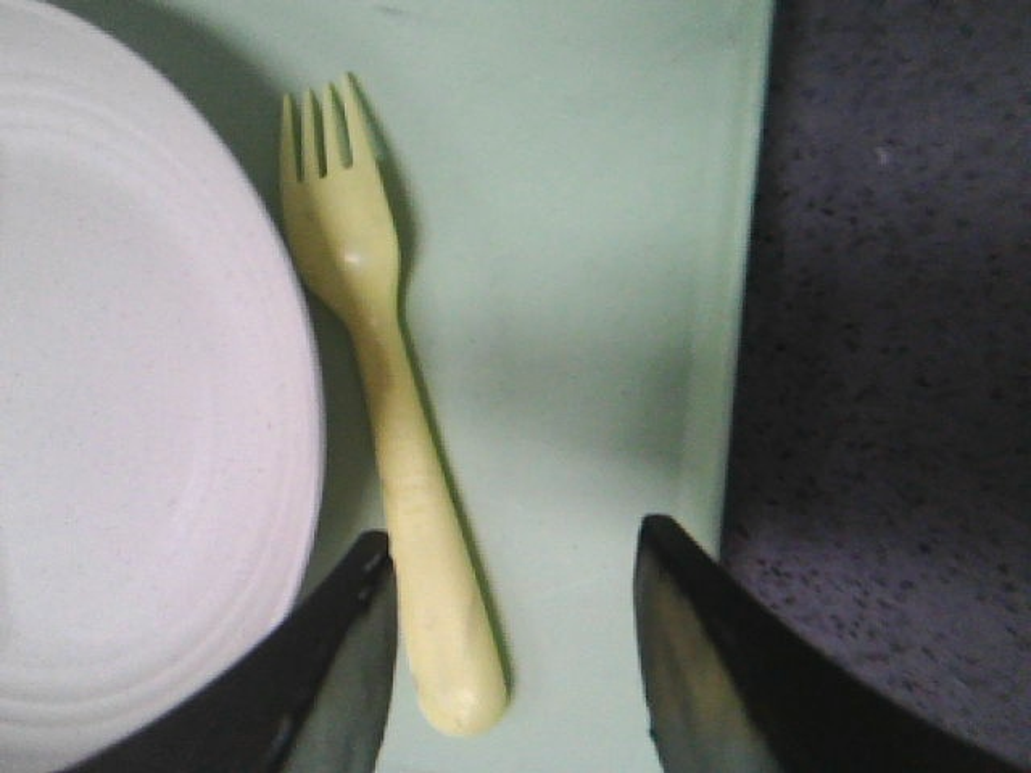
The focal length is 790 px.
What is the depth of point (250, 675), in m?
0.077
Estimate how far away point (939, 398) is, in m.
0.170
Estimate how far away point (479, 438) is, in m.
0.189
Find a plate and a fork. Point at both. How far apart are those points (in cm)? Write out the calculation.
Plate: pixel (163, 403), depth ~ 20.1 cm
Fork: pixel (342, 234), depth ~ 18.5 cm
Gap in the image plane ~ 6.3 cm
Depth gap = 20.1 - 18.5 = 1.6 cm
Total distance = sqrt(gap in the image plane**2 + depth gap**2) = sqrt(6.3**2 + 1.6**2) = 6.5 cm
